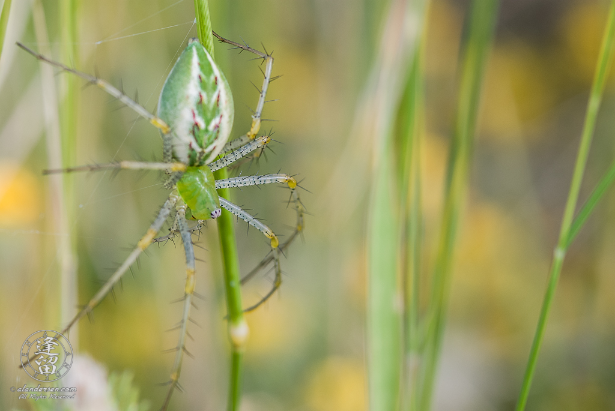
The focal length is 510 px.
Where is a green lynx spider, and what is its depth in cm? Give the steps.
Position in the image: (193, 168)
Endpoints: (164, 407), (196, 42)
Size in pixels = sqrt((196 - 164)^2 + (407 - 42)^2) = 366 px
True size ≈ 4.3 cm
Depth = focal length * true size / size in pixels = 510 * 4.3 / 366 = 6.0 cm
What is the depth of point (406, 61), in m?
0.069
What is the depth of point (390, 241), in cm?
6.7
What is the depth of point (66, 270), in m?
0.070
